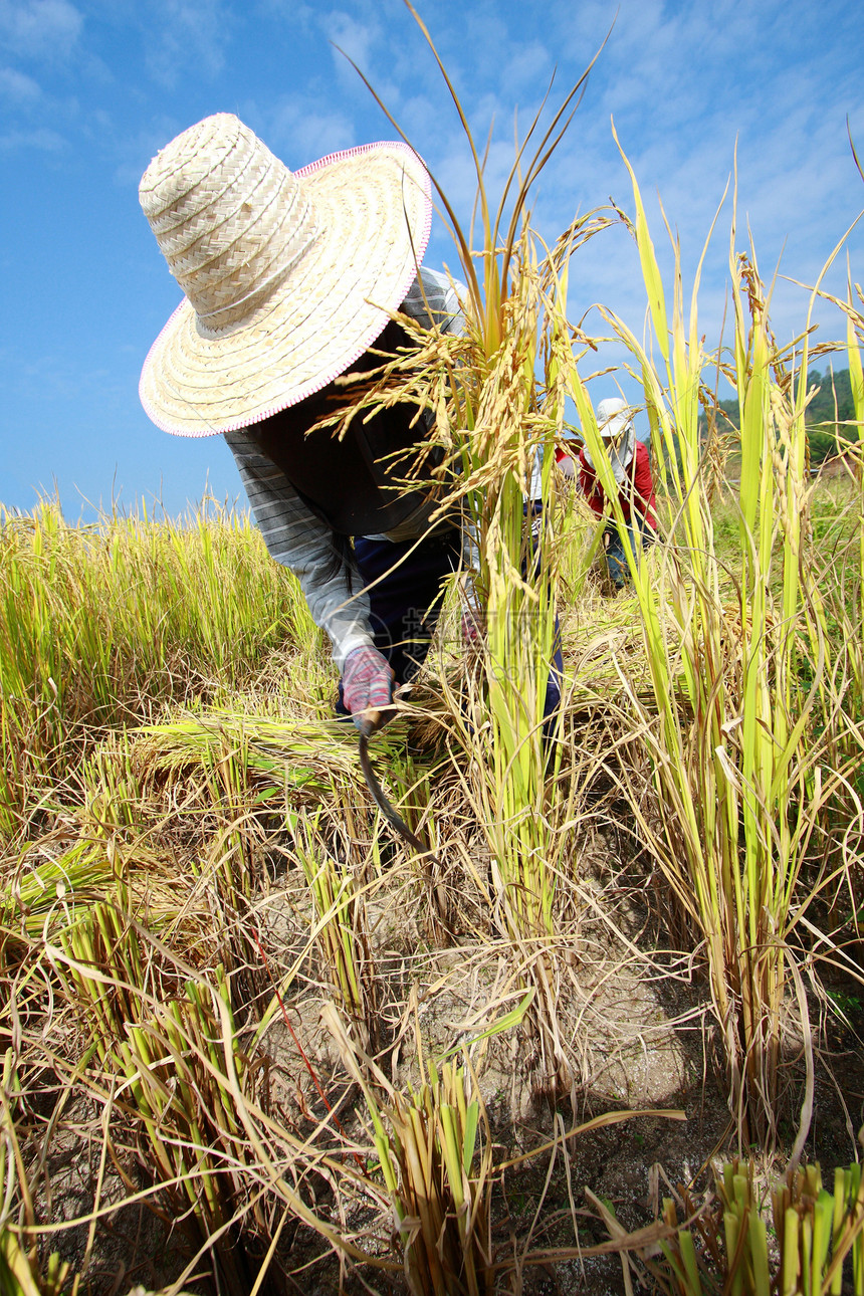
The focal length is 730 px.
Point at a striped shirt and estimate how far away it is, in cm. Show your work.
Location: (312, 530)
Opposite edges: (312, 616), (421, 269)
Size in pixels = sqrt((421 - 312)^2 + (616 - 269)^2) = 364 px
Actual size: about 59.5 cm
Depth = focal length * actual size / size in pixels = 730 * 59.5 / 364 = 119.3 cm
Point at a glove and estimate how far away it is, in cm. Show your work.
Location: (367, 687)
Opposite edges: (364, 648), (368, 733)
Size in pixels = sqrt((368 - 364)^2 + (733 - 648)^2) = 85 px
Actual size: about 12.2 cm
Depth = focal length * actual size / size in pixels = 730 * 12.2 / 85 = 104.8 cm
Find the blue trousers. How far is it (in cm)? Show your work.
Location: (416, 603)
Opposite edges: (354, 546), (549, 714)
Size in pixels = sqrt((549 - 354)^2 + (714 - 546)^2) = 257 px
Actual size: about 49.0 cm
Depth = focal length * actual size / size in pixels = 730 * 49.0 / 257 = 139.2 cm
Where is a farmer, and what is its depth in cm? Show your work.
Location: (285, 372)
Opposite edges: (233, 119), (389, 704)
Size in pixels = sqrt((389 - 233)^2 + (704 - 119)^2) = 605 px
Actual size: about 80.0 cm
Depth = focal length * actual size / size in pixels = 730 * 80.0 / 605 = 96.5 cm
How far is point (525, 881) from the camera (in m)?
0.740
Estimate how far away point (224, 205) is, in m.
0.865
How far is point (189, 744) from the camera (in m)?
1.247
